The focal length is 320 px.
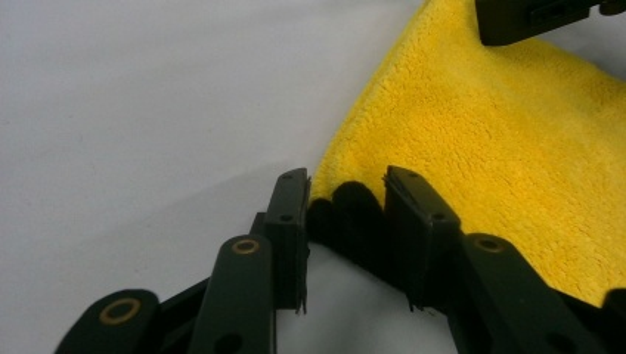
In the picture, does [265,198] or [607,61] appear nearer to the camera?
[265,198]

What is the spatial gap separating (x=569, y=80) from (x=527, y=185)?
0.084 metres

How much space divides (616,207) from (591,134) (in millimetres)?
37

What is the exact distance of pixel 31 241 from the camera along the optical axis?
8.7 cm

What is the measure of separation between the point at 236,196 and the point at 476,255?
0.072m

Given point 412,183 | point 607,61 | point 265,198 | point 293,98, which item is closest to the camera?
point 412,183

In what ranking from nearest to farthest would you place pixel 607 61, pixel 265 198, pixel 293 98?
1. pixel 265 198
2. pixel 293 98
3. pixel 607 61

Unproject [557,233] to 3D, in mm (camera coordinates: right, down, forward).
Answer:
(80, 19, 104)

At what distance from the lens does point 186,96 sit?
118mm

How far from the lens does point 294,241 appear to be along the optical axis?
0.226 feet

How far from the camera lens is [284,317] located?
94 mm

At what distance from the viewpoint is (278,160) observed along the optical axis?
0.116 meters

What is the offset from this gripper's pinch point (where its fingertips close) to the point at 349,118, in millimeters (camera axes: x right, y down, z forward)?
(3, -27, 2)

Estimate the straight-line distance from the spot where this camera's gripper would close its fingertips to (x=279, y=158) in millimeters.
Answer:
26

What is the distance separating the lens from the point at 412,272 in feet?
0.247

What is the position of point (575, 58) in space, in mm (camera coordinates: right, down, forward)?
(137, -62, 165)

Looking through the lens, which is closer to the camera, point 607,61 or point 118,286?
point 118,286

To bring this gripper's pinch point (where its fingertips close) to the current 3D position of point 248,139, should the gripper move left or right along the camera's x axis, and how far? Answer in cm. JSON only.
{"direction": "left", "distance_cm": 3.4}

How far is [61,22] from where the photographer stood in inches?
4.66

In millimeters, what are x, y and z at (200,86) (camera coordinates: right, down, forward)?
(-42, -34, 121)

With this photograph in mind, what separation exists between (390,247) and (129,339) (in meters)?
0.062

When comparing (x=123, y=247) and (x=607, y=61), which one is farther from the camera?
(x=607, y=61)

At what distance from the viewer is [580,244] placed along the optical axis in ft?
0.339

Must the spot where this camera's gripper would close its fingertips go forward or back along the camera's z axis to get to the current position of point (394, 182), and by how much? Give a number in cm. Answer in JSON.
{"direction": "back", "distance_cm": 2.5}

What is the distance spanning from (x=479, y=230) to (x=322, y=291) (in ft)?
0.175

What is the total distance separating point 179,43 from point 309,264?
0.100 metres

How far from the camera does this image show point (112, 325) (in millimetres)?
53
